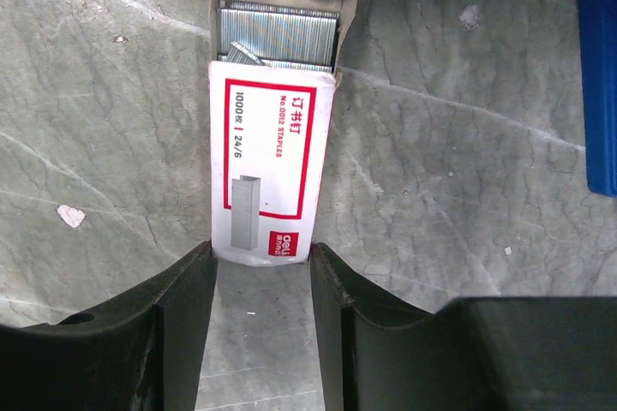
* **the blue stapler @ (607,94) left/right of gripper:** right
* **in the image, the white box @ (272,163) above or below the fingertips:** above
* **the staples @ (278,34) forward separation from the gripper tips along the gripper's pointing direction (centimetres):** 2.1
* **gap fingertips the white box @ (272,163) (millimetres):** 45
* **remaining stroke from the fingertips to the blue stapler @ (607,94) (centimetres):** 2.9
